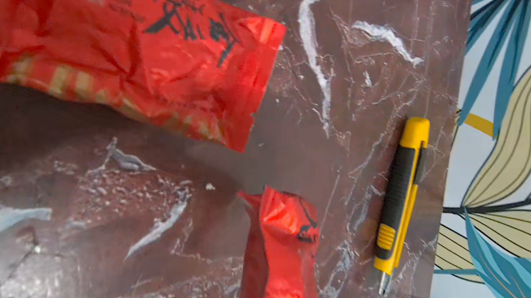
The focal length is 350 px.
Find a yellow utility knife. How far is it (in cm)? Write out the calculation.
Pixel: (409, 158)
Opposite edges: (380, 295), (418, 118)
Apparent size = sqrt((418 - 380)^2 + (295 - 118)^2) = 181 px
Physical size: about 15.5 cm
Depth = focal length * physical size / apparent size = 350 * 15.5 / 181 = 30.0 cm
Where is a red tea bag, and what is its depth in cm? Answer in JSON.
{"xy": [95, 22], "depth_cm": 10.0}
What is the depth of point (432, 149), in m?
0.390
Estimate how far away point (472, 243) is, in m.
0.491
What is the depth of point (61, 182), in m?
0.125
